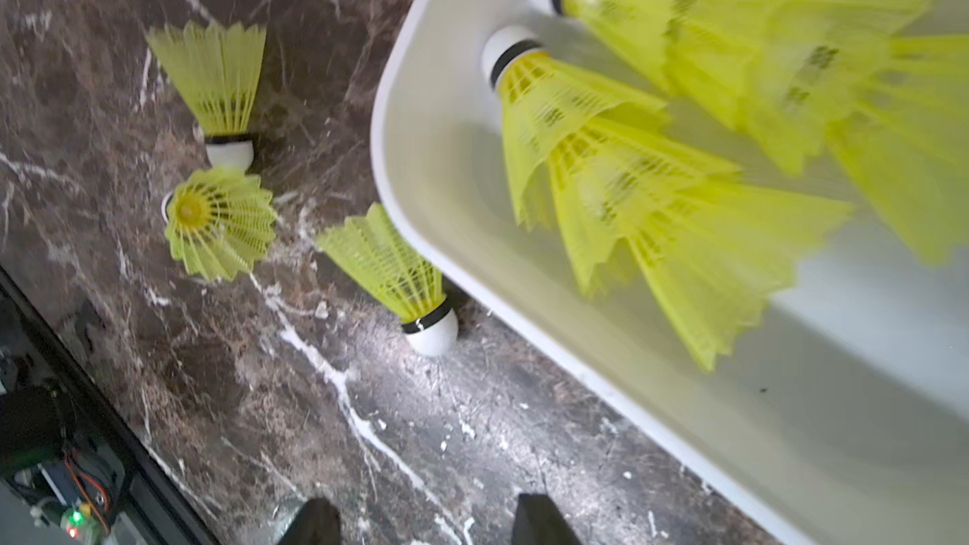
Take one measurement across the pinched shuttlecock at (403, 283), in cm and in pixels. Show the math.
True size ≈ 7.5 cm
Opposite edges: (344, 221), (455, 338)
Size in the image = √((455 − 344)² + (338 − 221)²) = 161 px
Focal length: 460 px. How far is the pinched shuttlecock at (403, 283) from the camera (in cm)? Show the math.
Depth = focal length × true size / size in the image = 460 × 7.5 / 161 = 21.4 cm
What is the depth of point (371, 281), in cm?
21.2
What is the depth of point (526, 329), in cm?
15.4
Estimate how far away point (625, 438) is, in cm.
20.6
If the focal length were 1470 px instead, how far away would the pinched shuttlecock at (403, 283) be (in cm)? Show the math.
Depth = focal length × true size / size in the image = 1470 × 7.5 / 161 = 68.5 cm
